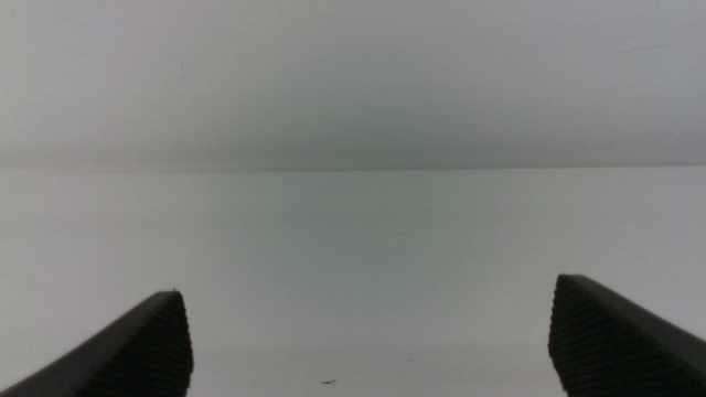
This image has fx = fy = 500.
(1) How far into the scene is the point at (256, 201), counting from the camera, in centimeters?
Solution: Around 55.1 centimeters.
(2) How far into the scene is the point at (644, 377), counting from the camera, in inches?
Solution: Around 3.3 inches.
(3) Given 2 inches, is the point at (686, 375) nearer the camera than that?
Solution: No.
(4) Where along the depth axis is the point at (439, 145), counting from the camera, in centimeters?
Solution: Around 66.4 centimeters.
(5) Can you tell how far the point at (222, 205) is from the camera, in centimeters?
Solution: Around 54.4 centimeters.
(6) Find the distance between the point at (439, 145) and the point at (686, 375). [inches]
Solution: Around 23.8 inches.
